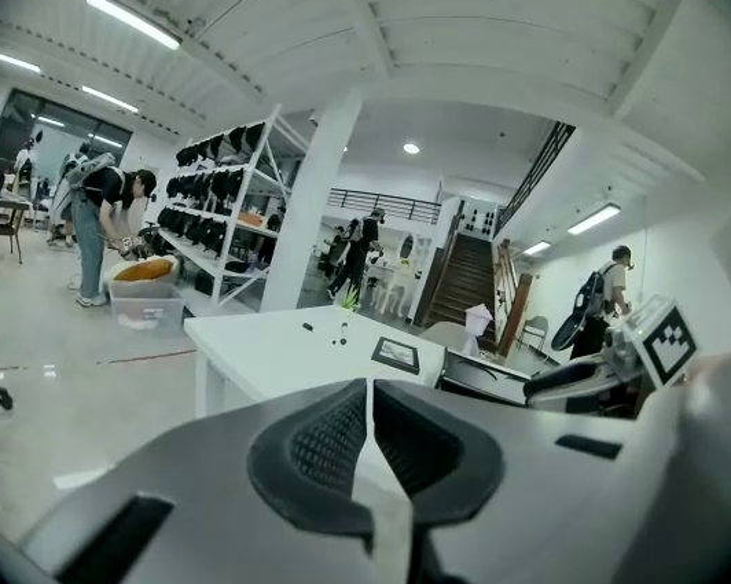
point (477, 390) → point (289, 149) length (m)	2.3
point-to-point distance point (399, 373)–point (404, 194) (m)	7.6
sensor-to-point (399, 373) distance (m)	0.4
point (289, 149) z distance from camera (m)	1.7
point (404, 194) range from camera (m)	7.0
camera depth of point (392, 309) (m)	3.7
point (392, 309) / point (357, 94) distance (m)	3.2
